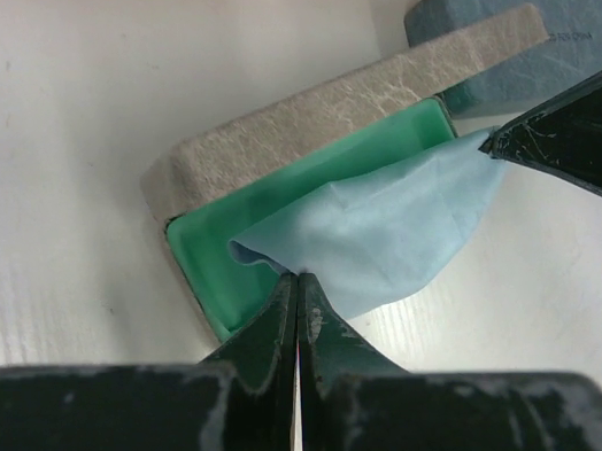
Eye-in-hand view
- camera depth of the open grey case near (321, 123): 12.7 cm
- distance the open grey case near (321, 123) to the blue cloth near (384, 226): 7.2 cm
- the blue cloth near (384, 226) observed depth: 18.5 cm
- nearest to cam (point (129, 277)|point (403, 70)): Point (403, 70)
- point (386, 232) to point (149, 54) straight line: 12.6 cm
